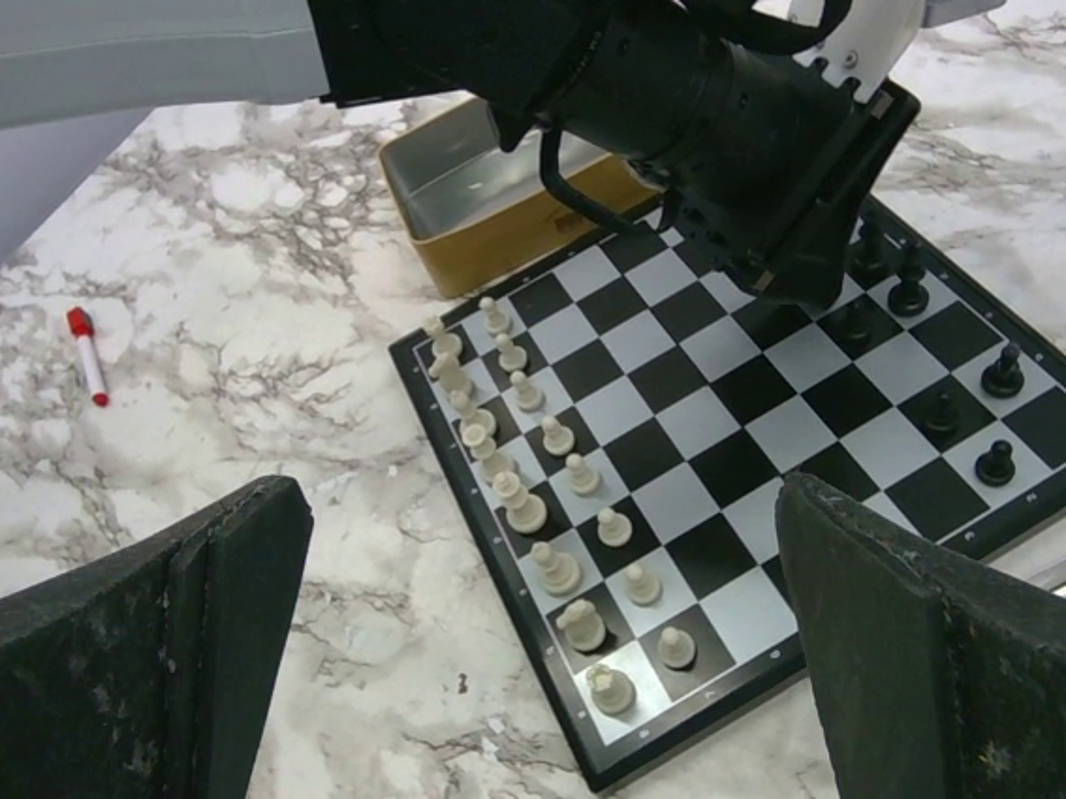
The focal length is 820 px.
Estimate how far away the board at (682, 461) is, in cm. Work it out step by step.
Actual span ≈ 28.1 cm
Edges: (492, 573), (980, 288)
Span in the image = sqrt((980 - 492)^2 + (573 - 288)^2) = 565 px
Distance from the camera = focal length * actual span / span in the image = 820 * 28.1 / 565 = 40.8 cm
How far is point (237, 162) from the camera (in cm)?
68.7
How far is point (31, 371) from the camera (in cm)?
60.8
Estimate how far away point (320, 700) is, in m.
0.401
